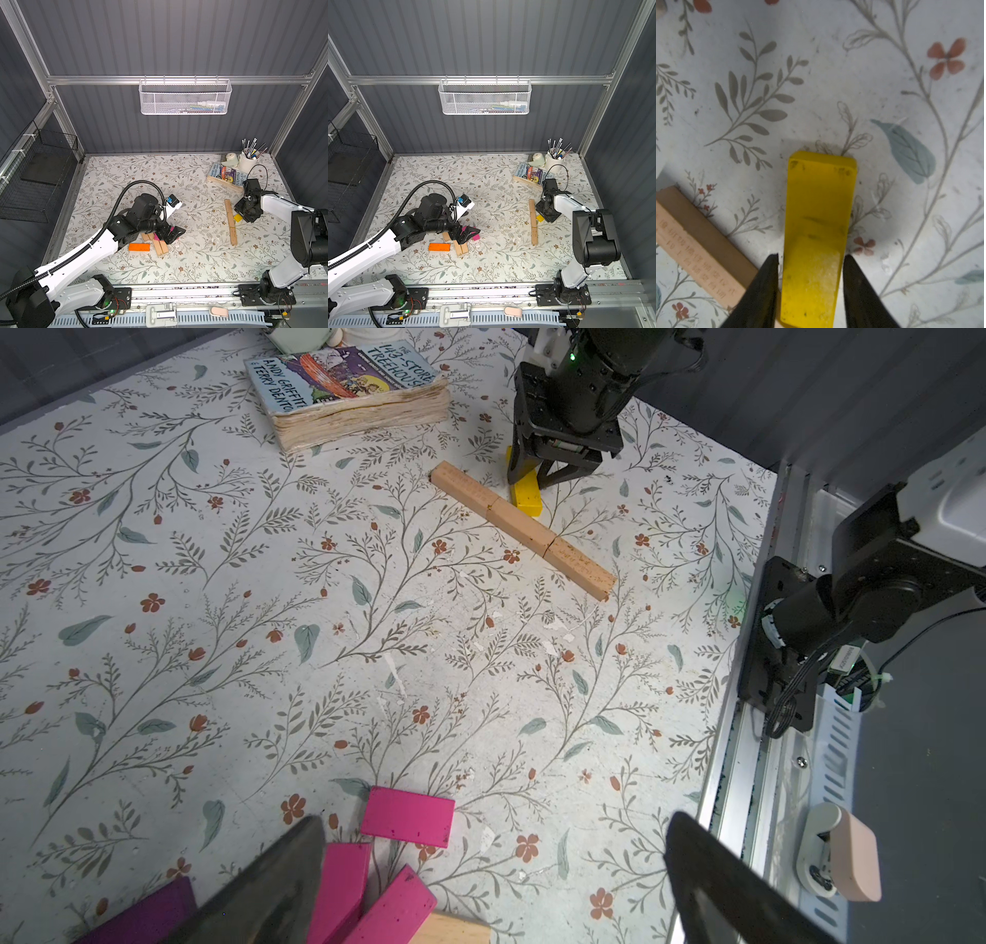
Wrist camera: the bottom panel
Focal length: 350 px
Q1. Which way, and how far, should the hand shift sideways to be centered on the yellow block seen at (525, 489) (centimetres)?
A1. 3.6 cm right to line up with the yellow block seen at (525, 489).

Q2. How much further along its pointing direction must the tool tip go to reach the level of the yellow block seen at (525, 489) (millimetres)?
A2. 349 mm ahead.

